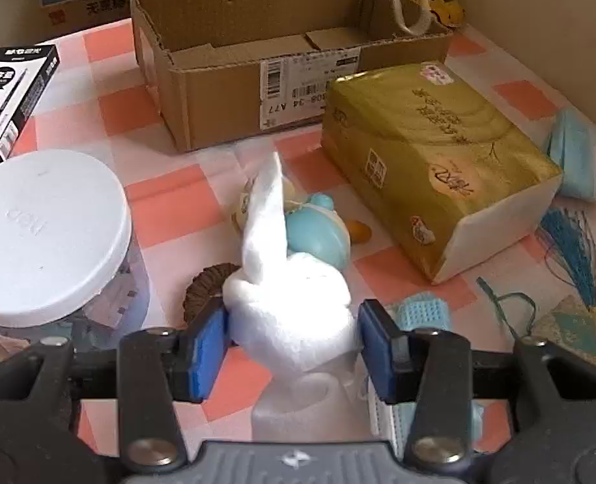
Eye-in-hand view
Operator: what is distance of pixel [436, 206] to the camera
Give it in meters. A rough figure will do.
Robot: Around 0.25 m.
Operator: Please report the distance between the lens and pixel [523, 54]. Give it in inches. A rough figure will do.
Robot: Around 18 in.
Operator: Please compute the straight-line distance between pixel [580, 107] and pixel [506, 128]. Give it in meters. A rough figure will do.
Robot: Around 0.21 m.
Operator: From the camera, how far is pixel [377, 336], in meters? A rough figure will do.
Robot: Around 0.12 m.
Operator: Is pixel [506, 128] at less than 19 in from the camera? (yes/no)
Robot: Yes.
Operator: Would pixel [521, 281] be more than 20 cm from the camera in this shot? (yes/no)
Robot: Yes.
